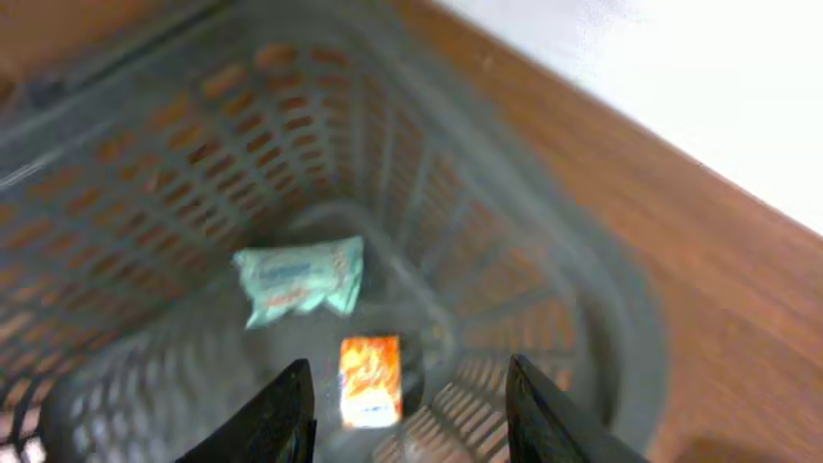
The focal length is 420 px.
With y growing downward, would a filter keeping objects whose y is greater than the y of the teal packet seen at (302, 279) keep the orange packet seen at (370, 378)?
Yes
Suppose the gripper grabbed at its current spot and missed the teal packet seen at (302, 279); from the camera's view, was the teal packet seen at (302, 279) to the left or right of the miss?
Left
